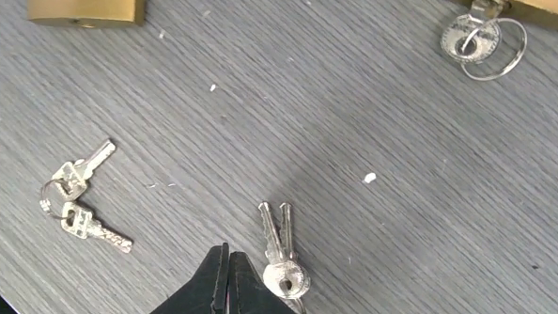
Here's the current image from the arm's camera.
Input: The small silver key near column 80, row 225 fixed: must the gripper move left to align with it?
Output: yes
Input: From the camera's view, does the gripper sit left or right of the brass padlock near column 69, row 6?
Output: right
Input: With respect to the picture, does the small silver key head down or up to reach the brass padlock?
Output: up
